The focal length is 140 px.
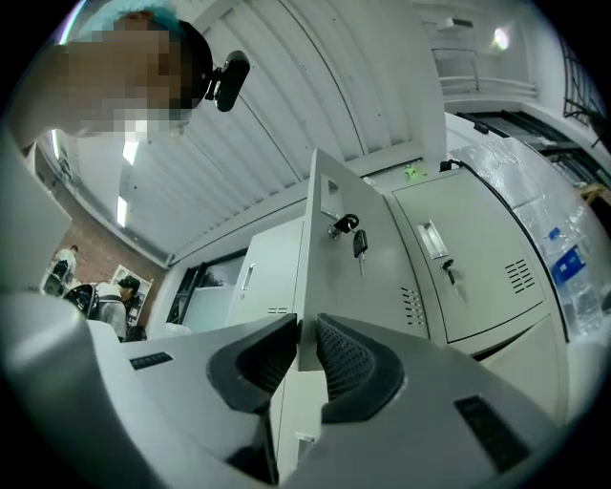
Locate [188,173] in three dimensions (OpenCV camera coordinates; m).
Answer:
(-1.504, -0.908, 1.435)

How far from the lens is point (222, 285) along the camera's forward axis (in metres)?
1.976

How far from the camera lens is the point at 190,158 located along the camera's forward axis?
4.188ft

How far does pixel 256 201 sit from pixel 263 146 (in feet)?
2.435

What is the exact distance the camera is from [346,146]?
120.2 centimetres

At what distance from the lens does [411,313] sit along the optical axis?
0.188 metres

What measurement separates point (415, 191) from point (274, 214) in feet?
4.795

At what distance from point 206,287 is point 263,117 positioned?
2640 mm

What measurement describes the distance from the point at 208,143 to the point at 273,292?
1705 millimetres

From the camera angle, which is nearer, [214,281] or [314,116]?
[314,116]

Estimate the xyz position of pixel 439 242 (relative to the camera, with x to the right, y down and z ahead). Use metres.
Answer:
(0.297, -0.005, 0.255)

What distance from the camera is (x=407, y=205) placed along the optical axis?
35.0 centimetres

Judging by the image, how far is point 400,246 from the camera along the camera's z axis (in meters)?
0.283

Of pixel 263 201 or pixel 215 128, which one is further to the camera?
pixel 263 201

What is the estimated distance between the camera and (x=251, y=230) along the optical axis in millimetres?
1804

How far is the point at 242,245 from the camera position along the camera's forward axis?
2.106 m

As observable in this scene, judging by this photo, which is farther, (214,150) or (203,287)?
(203,287)

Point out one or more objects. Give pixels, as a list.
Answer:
- locker door (356,287)
